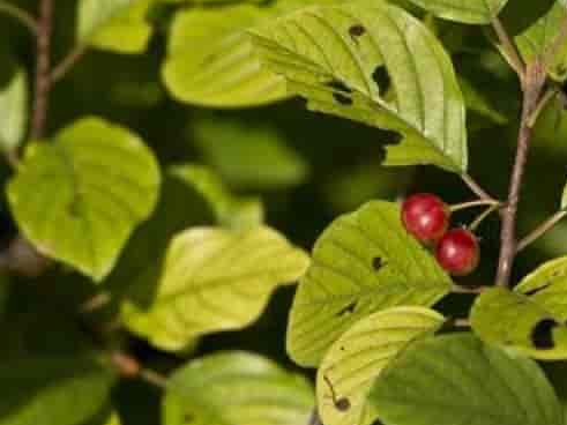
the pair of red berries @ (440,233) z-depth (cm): 46.7
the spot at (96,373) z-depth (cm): 59.7
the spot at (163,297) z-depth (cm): 60.8
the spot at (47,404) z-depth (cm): 57.6
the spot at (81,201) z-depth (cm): 57.7
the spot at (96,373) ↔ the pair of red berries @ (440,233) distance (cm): 15.3
